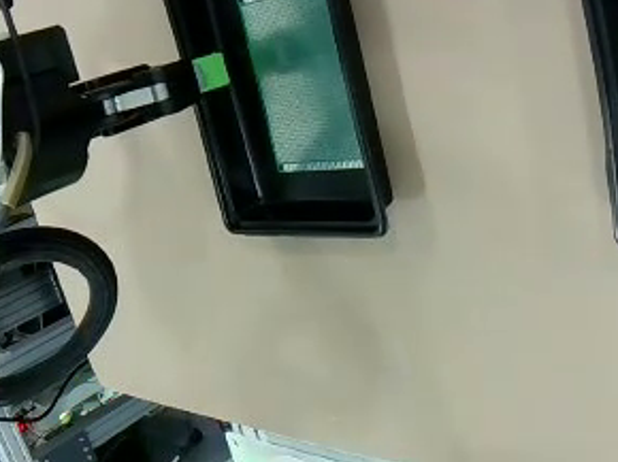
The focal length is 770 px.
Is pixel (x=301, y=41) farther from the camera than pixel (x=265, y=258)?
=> no
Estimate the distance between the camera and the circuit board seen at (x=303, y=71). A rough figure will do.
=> Estimated at 0.47 m.
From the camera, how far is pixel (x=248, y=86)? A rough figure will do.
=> About 0.50 m from the camera.
